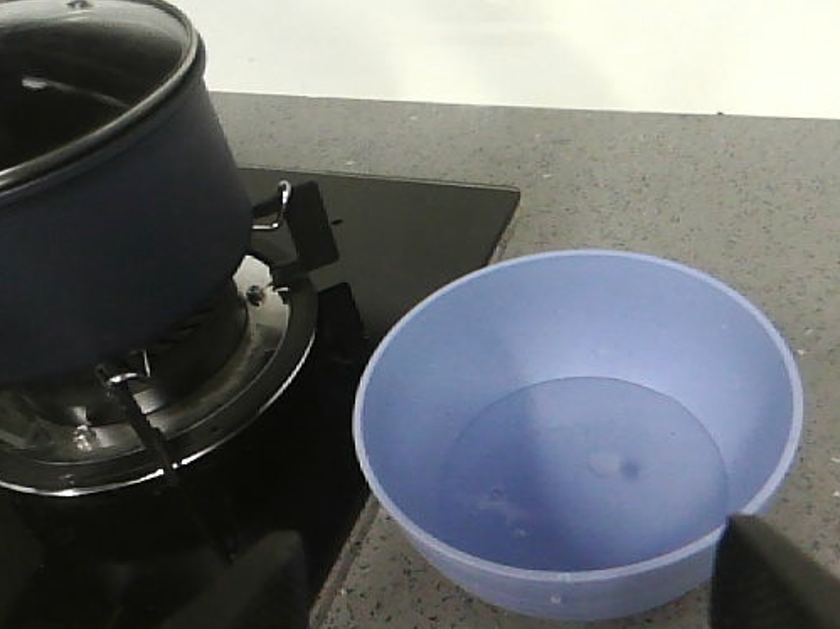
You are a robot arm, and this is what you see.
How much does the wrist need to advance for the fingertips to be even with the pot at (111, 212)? 18.7cm
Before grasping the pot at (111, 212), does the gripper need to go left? yes
